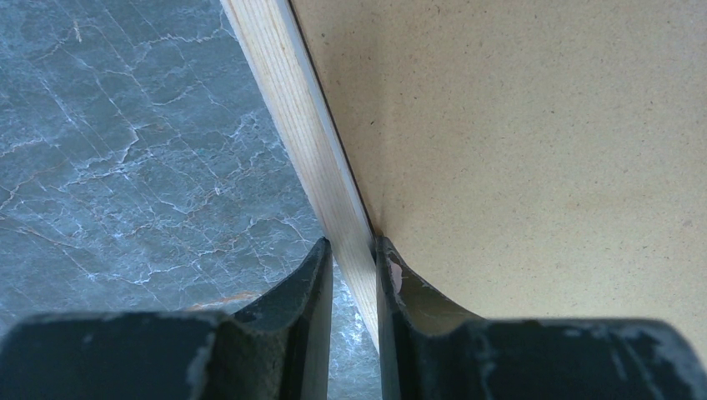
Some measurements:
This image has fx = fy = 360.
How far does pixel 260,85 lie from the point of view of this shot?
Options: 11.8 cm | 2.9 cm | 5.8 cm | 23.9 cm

11.8 cm

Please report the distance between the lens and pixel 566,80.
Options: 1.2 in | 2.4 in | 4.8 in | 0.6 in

4.8 in

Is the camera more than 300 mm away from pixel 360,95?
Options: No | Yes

No

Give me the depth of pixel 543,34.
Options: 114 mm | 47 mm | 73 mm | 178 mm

114 mm

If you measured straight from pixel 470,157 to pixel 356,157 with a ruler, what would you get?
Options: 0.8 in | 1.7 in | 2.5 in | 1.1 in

1.7 in

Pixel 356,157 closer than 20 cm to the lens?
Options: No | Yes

Yes

